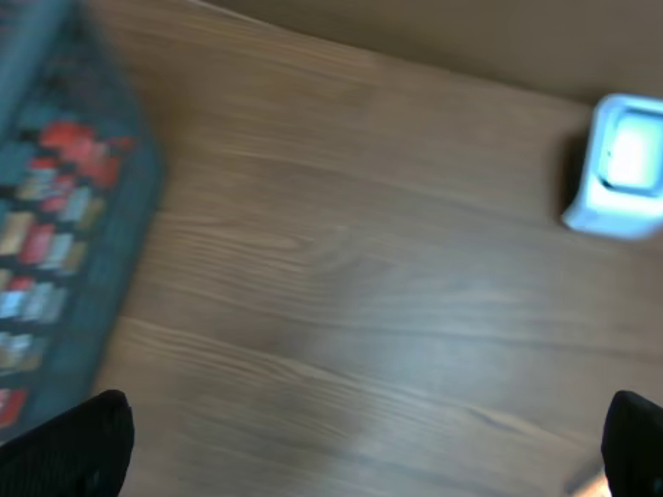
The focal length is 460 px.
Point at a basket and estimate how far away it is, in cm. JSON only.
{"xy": [34, 161], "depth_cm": 28.0}
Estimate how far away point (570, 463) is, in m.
0.454
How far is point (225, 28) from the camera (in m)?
0.555
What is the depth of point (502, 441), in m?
0.456
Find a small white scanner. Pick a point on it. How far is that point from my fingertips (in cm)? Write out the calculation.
Where the fingertips would meet: pixel (355, 418), depth: about 9.5 cm
Small white scanner: pixel (639, 141), depth: about 45.1 cm
Ahead = object depth - fingertip depth = 45.1 - 9.5 = 35.6 cm
Right of the fingertips: about 27.7 cm
Down from the fingertips: about -14.7 cm
Distance = sqrt(ahead^2 + right^2 + down^2) = sqrt(35.6^2 + 27.7^2 + (-14.7)^2) = 47.4 cm
